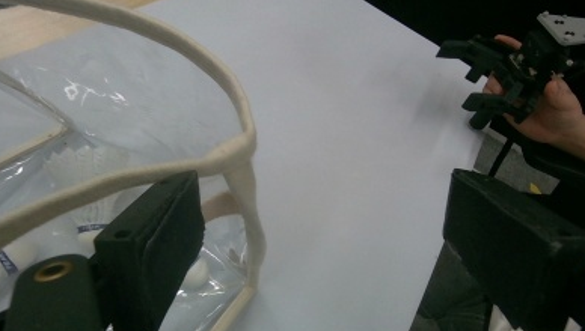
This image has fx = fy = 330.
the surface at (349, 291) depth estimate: 0.314 metres
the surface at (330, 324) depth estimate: 0.293 metres
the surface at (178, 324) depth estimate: 0.258 metres
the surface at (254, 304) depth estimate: 0.283 metres
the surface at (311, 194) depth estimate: 0.360 metres
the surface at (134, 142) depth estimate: 0.333 metres
